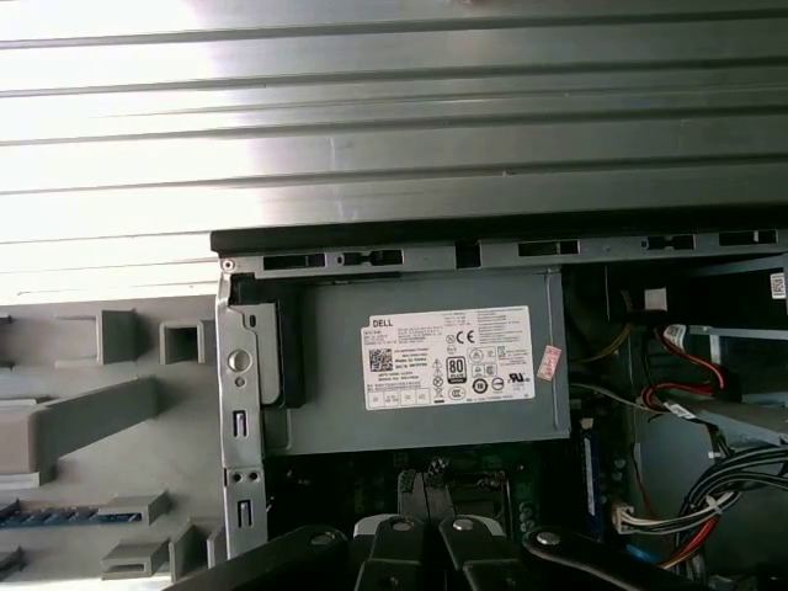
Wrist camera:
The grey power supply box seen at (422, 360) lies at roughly 22.2 centimetres from the camera.
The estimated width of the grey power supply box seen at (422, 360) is 7.8 centimetres.
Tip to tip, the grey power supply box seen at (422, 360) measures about 11.8 centimetres.
